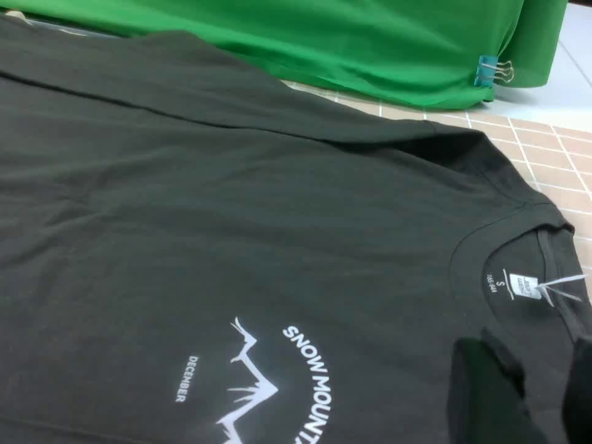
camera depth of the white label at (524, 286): 14.6 inches
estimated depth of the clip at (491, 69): 22.9 inches
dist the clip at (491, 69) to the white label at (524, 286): 11.7 inches
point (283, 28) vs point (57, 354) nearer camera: point (57, 354)
